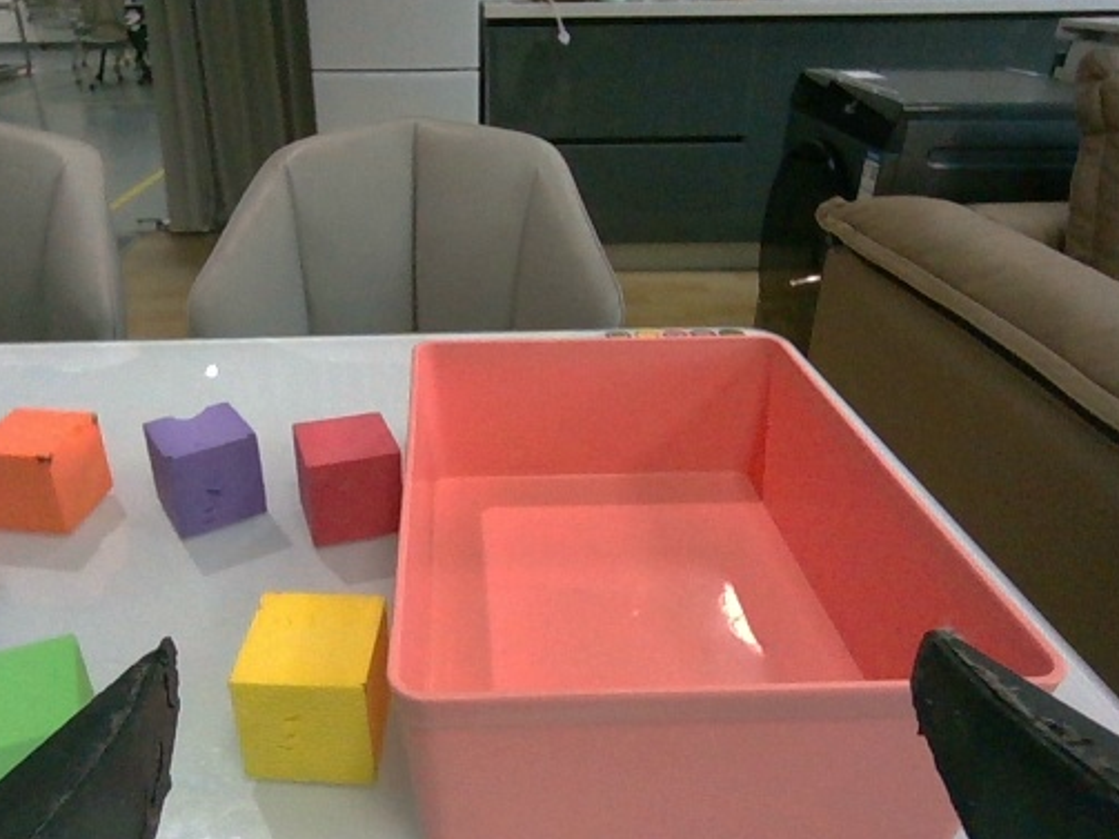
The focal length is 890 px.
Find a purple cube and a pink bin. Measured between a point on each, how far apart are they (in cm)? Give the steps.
Purple cube: at (205, 464), depth: about 55.6 cm
Pink bin: at (675, 579), depth: about 52.8 cm
Gap across the image: about 29.5 cm
Depth gap = 55.6 - 52.8 = 2.8 cm
Distance = sqrt(gap across the image^2 + depth gap^2) = sqrt(29.5^2 + 2.8^2) = 29.6 cm
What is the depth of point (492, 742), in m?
0.322
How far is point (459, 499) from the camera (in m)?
0.606
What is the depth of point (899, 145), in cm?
167.9
